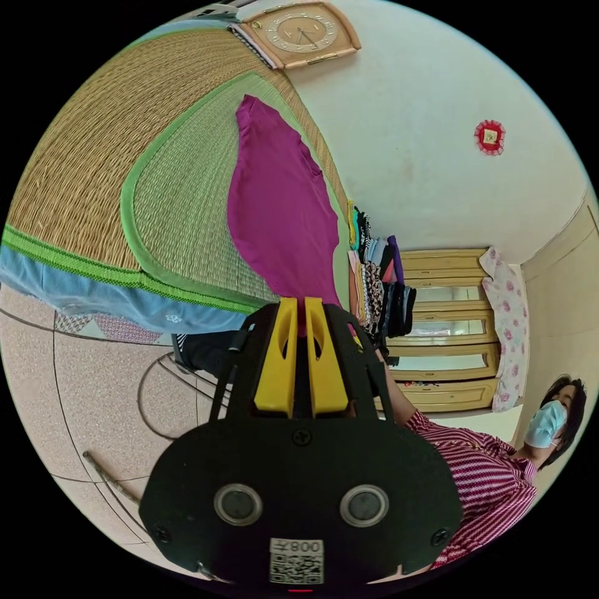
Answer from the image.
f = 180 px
What's the distance to the spot at pixel (448, 372) from the camera position, in centimeters?
158

What's the distance to the spot at pixel (181, 425) from the camera position, in centimeters?
68

What's the distance to the spot at pixel (234, 283) from the camera position, in centimeters?
28

What's the distance to the spot at pixel (384, 204) from the camera position, in centimeters?
140

What's the distance to the spot at pixel (444, 369) from the camera position, in centimeters?
167

What's the distance to the spot at pixel (418, 330) from the camera position, in centimeters?
193

Find out if the spot at pixel (216, 156) is farther than 20 cm from the camera
yep

